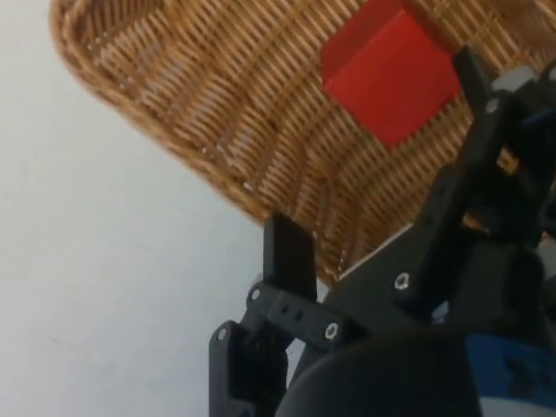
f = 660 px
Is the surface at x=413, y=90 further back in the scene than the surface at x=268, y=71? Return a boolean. false
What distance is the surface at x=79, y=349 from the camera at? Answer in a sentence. From where the picture was taken, the surface at x=79, y=349 is about 53.2 centimetres away.
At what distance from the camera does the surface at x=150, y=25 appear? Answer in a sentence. The depth of the surface at x=150, y=25 is 35.9 centimetres.
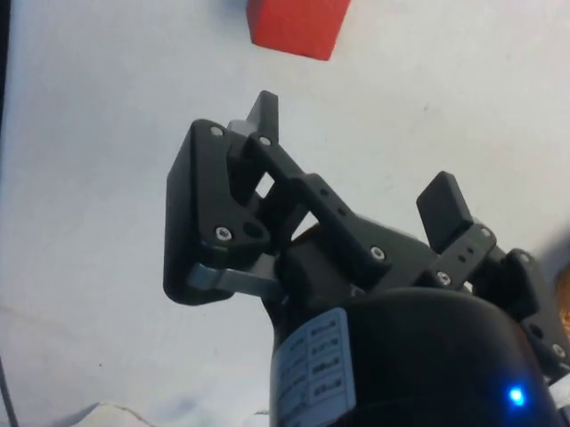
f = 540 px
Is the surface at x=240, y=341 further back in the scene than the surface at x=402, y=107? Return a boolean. true
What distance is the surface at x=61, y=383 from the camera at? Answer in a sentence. From where the picture was taken, the surface at x=61, y=383 is about 64.6 centimetres away.
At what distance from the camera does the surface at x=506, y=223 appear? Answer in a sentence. The depth of the surface at x=506, y=223 is 53.3 centimetres.
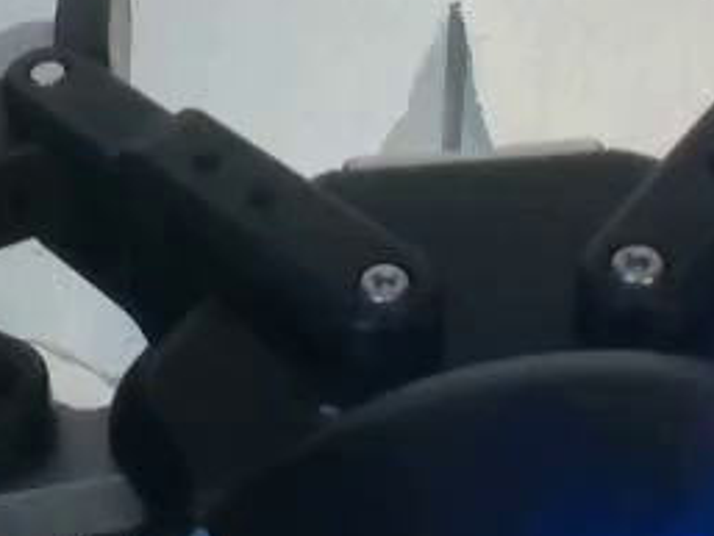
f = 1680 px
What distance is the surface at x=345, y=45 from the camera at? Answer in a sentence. From where the picture was taken, the surface at x=345, y=45 is about 71.9 centimetres away.
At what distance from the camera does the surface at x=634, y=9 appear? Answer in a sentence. The depth of the surface at x=634, y=9 is 71.2 centimetres.
